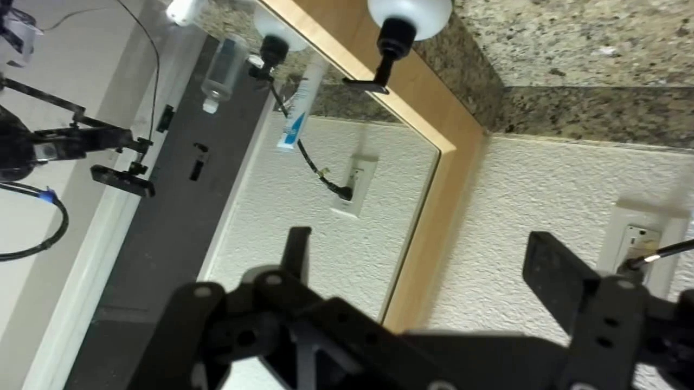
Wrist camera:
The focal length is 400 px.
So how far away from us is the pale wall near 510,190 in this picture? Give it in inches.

23.0 inches

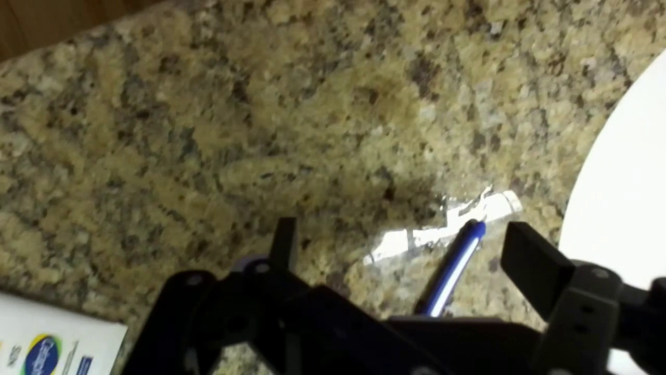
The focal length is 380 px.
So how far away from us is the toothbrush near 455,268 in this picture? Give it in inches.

8.7 inches

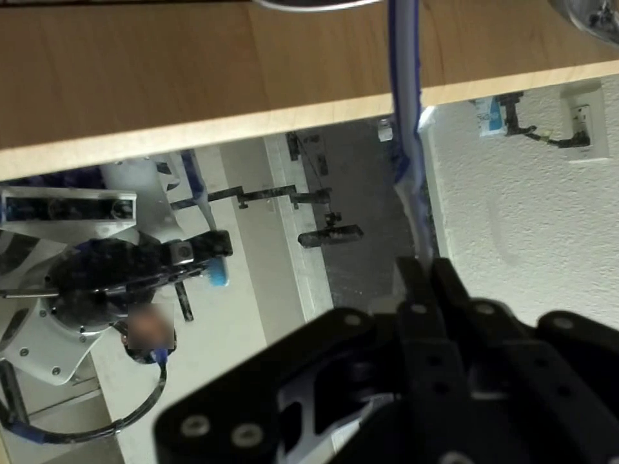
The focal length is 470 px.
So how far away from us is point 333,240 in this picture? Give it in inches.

47.1 inches

